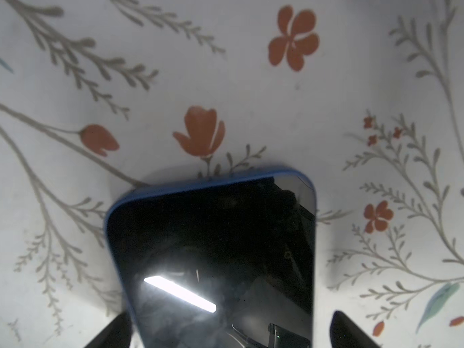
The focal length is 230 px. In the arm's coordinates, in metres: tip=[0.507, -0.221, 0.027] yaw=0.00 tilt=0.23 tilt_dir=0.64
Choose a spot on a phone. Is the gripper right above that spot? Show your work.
Phone: at (211, 245)
Where the gripper would land: (228, 322)
Error right in the picture ≈ -0.005 m
Error up in the picture ≈ 0.035 m
Picture right, in the arm's axes = (cos(yaw), sin(yaw)) = (cos(0.00), sin(0.00)) = (1.000, 0.000)
Picture up, in the arm's axes = (-sin(yaw), cos(yaw)) = (0.000, 1.000)
Move = error right × picture right + error up × picture up = -0.005 × (1.000, 0.000) + 0.035 × (0.000, 1.000) = (-0.005, 0.035) m
New position = tip + move = (0.507, -0.221) + (-0.005, 0.035) = (0.502, -0.186) m
Distance to move = √((-0.005)² + 0.035²) = 0.035 m
Lined up (within 0.02 m)? 0.035 ≥ 0.02, so no
